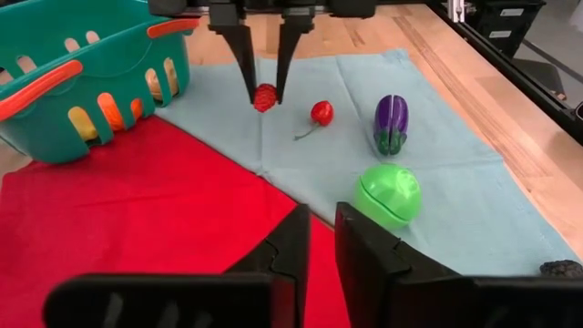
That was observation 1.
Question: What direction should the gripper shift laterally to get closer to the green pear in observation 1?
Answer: Right

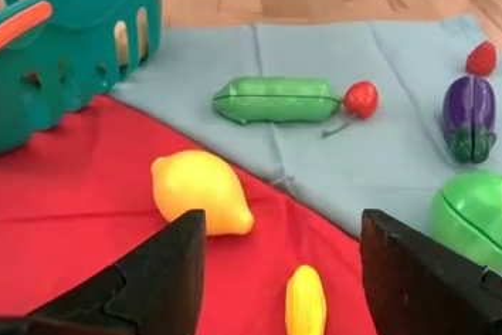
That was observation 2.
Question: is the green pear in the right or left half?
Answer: Right

